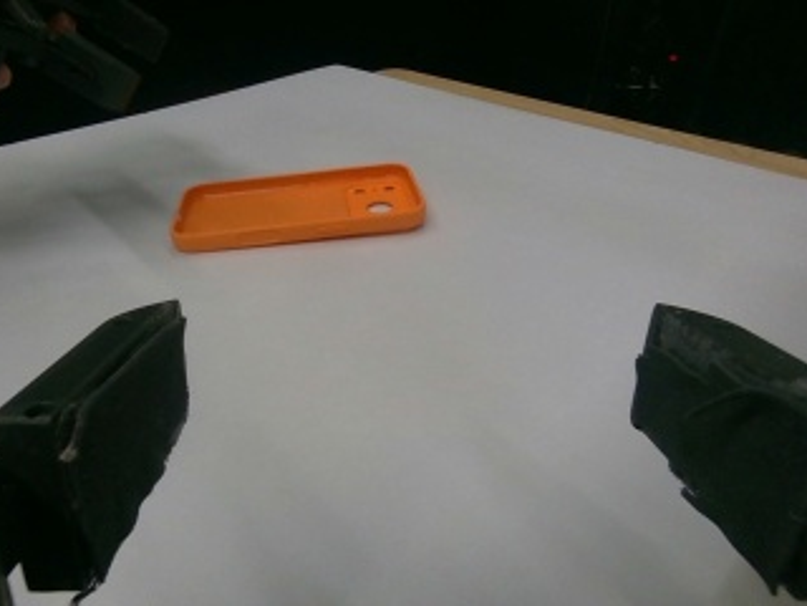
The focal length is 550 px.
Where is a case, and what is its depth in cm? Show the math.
Pixel: (296, 205)
Opposite edges: (175, 220), (421, 195)
Size in the image = √((421 - 175)² + (220 - 195)²) = 247 px
Actual size ≈ 15.8 cm
Depth = focal length × actual size / size in the image = 550 × 15.8 / 247 = 35.2 cm
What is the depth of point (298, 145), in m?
0.458
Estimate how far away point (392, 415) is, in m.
0.214
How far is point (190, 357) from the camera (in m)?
0.250
